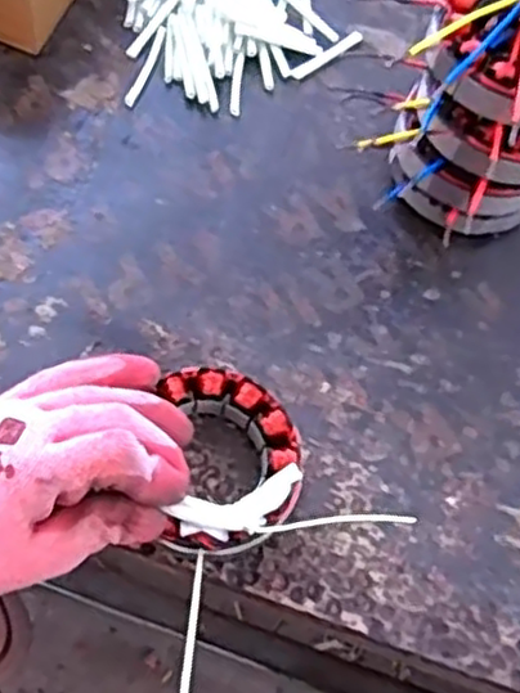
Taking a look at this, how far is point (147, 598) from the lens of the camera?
760 millimetres

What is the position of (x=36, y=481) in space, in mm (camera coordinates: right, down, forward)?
(-86, 51, 313)

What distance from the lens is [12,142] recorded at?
1.543 feet

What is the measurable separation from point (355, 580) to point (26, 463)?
17.1cm

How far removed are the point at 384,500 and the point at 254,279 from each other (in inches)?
5.32

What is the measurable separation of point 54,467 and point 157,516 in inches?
2.26

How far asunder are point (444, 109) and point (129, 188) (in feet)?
0.582

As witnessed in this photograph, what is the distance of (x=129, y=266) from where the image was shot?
451mm

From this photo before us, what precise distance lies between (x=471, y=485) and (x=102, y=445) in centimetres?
20.2

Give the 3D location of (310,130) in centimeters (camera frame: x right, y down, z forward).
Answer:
(2.9, -13.3, 51.0)

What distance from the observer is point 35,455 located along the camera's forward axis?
31.7 centimetres

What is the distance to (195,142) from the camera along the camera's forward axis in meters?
0.490

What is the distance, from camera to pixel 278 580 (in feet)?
1.298

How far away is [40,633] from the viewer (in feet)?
3.012

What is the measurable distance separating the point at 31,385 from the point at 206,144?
0.201 metres

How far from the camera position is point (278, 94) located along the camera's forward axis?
0.515 meters

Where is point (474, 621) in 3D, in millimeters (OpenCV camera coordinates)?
(97, 126, 403)

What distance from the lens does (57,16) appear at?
0.502 metres
